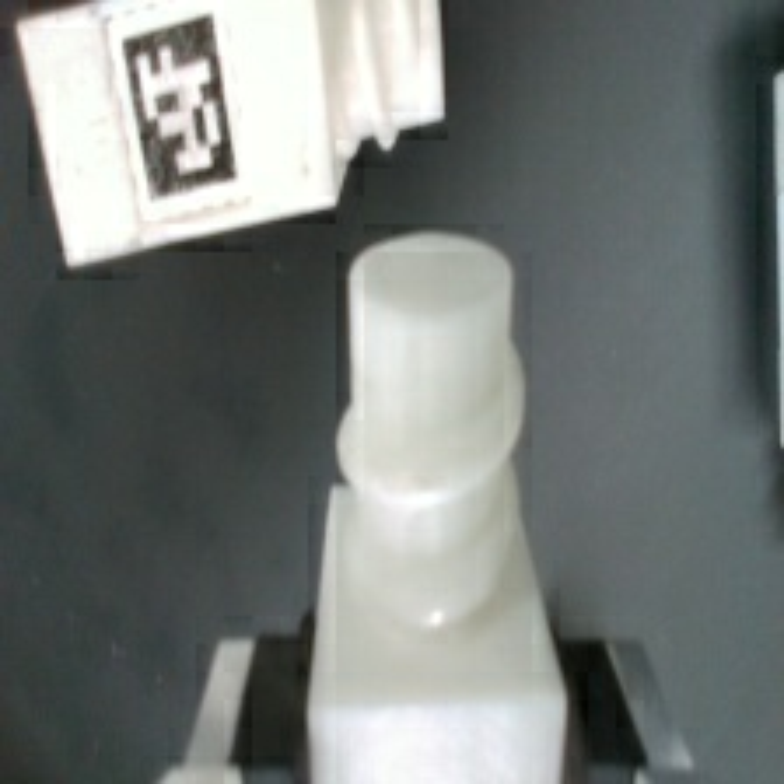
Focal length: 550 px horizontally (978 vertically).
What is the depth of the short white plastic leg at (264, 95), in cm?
11.8
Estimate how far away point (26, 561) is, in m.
0.183
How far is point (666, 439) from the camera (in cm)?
16.9
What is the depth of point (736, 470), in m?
0.171
